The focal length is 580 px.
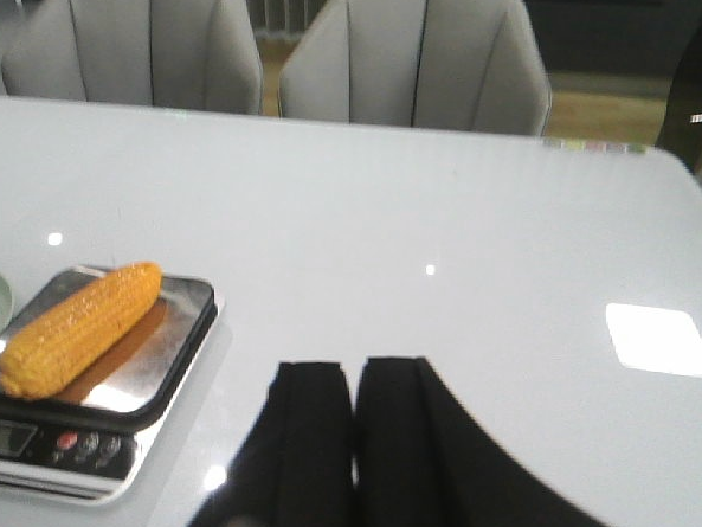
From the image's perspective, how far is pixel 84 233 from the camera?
609 millimetres

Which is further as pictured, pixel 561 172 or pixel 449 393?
pixel 561 172

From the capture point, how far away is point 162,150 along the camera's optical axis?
782 millimetres

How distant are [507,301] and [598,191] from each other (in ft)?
0.888

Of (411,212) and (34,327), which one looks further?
(411,212)

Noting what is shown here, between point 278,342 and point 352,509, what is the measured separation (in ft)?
1.373

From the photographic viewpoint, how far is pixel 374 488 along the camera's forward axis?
0.259 feet

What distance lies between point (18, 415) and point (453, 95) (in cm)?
93.7

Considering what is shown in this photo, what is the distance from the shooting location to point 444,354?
1.599ft

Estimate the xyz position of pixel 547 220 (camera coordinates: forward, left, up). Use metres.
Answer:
(0.667, -0.223, 0.049)

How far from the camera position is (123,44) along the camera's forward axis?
1.159 metres

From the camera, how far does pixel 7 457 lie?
14.26 inches

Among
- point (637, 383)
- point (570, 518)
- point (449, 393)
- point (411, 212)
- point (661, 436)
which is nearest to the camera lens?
point (570, 518)

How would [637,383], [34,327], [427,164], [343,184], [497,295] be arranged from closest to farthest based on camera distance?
1. [34,327]
2. [637,383]
3. [497,295]
4. [343,184]
5. [427,164]

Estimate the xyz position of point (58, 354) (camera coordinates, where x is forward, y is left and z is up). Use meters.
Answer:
(0.372, 0.186, -0.058)

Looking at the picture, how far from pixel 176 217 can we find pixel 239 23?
0.592 m

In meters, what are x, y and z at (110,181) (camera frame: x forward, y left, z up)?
(0.706, 0.293, 0.100)

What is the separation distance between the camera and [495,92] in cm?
106.1

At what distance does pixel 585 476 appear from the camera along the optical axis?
40.1cm

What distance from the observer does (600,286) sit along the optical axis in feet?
1.877

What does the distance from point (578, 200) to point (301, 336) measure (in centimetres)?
40.4
